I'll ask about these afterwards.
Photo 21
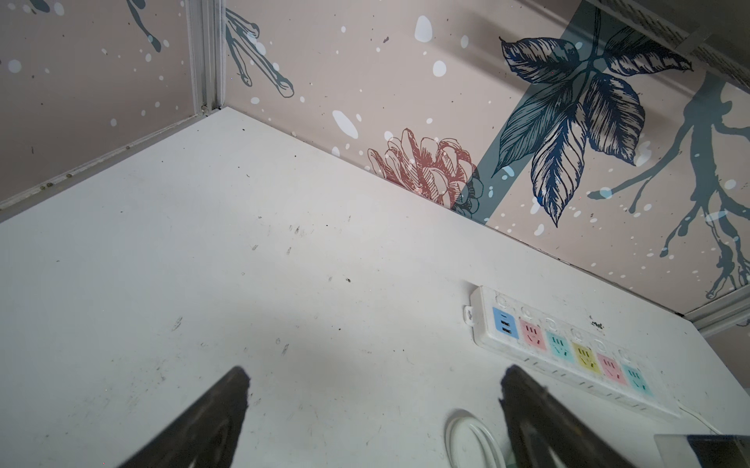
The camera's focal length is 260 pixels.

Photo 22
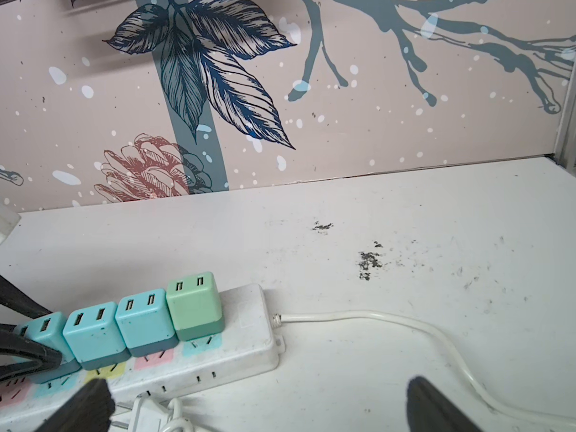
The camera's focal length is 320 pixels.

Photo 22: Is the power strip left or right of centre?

Left.

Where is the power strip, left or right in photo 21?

Right.

